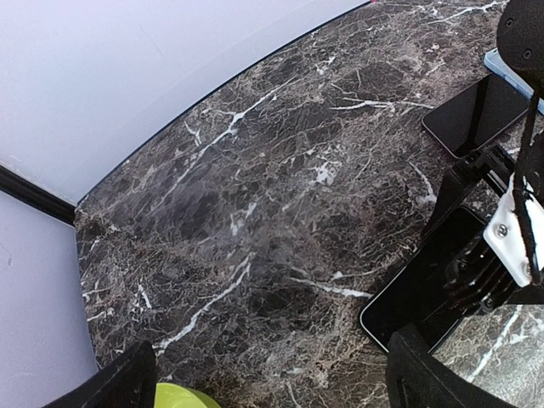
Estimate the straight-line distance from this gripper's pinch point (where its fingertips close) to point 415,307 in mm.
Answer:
181

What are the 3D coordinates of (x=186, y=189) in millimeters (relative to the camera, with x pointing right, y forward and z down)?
(-105, 381, -21)

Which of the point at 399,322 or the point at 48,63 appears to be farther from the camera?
the point at 48,63

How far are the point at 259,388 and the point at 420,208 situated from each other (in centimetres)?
23.6

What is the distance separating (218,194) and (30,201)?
0.390 meters

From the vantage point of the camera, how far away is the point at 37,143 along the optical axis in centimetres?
38.3

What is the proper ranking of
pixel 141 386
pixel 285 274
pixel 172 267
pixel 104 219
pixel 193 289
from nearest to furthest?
pixel 141 386, pixel 285 274, pixel 193 289, pixel 172 267, pixel 104 219

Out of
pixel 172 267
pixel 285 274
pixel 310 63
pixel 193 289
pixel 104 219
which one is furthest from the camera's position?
pixel 104 219

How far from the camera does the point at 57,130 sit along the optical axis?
389 mm

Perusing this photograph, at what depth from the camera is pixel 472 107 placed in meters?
0.271

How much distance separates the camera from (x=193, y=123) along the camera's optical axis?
0.434m

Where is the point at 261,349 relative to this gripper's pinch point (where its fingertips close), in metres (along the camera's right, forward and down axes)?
(-0.006, 0.170, 0.088)

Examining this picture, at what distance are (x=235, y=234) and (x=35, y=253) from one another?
1.213 ft

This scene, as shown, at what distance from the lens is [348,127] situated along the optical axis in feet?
1.073

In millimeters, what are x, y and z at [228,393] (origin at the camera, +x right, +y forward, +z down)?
(-38, 253, 193)

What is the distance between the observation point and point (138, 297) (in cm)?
34.1

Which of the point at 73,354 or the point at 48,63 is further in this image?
the point at 73,354

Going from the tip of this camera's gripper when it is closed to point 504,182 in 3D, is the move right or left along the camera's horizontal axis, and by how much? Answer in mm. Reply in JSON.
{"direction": "right", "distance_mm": 151}

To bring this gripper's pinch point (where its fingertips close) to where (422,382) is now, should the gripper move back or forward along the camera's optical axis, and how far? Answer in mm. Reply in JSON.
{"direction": "back", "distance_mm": 28}

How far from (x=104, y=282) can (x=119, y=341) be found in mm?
93

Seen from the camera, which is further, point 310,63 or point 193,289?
point 310,63

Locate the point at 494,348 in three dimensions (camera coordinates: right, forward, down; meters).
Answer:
(0.202, 0.180, 0.126)

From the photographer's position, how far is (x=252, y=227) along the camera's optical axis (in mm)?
320

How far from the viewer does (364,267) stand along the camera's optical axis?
0.849ft

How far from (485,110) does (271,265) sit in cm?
30.9

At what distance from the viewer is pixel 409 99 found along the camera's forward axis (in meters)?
0.311

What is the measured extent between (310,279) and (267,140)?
0.182 metres
